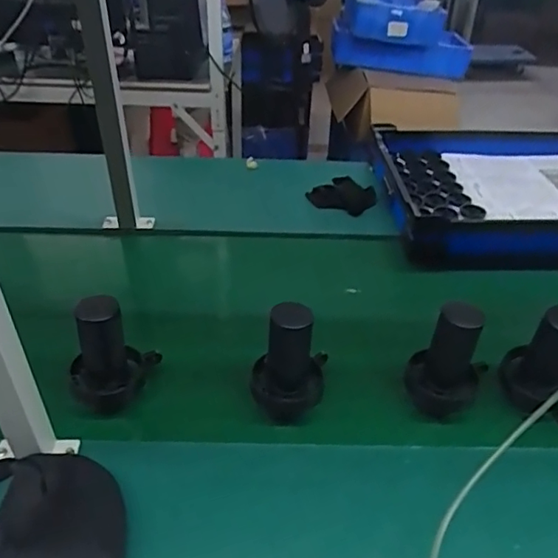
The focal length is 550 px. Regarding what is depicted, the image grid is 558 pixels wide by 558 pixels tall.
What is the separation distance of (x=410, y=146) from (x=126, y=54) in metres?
1.113

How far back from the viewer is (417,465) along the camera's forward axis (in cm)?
67.7

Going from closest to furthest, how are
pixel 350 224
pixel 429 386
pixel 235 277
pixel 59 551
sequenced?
pixel 59 551 → pixel 429 386 → pixel 350 224 → pixel 235 277

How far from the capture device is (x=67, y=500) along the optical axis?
0.590m

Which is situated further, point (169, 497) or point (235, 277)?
point (235, 277)

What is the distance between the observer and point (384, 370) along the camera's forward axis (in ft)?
2.895

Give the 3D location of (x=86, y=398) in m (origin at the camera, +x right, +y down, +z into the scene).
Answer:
(-0.252, 0.156, 0.716)

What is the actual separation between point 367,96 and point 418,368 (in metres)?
1.932

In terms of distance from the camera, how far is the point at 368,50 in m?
2.732

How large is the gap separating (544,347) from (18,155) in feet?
4.278

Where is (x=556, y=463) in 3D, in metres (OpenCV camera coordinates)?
(0.366, 0.244, 0.720)

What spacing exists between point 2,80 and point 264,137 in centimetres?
133.5

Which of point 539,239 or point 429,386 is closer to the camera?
point 429,386

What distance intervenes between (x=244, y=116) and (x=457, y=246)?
6.196 feet

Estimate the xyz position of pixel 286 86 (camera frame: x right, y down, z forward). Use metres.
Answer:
(0.037, -0.907, 2.574)

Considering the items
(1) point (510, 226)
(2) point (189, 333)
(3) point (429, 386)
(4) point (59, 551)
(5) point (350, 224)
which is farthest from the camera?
(5) point (350, 224)

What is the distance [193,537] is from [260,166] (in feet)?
3.323

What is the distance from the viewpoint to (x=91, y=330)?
0.683m

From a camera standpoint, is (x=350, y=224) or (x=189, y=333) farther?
(x=350, y=224)

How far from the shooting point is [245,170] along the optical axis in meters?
1.456

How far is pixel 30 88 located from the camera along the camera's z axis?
1.829 meters

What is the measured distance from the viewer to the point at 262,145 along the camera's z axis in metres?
2.909

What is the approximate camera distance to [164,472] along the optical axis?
666mm
